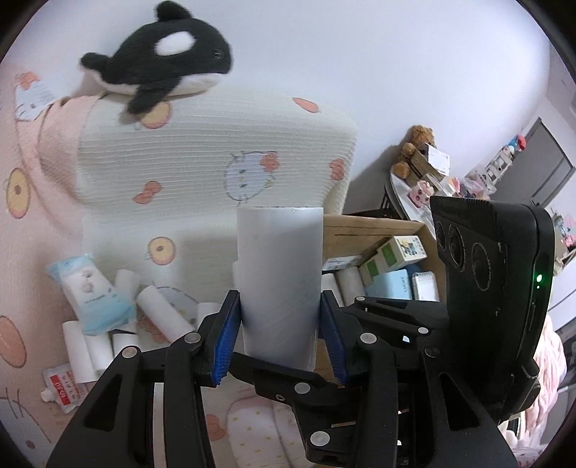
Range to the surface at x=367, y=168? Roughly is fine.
0.72 m
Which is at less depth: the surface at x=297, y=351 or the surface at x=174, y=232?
The surface at x=297, y=351
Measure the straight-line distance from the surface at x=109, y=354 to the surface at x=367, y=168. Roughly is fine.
0.85 m
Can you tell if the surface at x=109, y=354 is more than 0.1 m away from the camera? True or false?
True
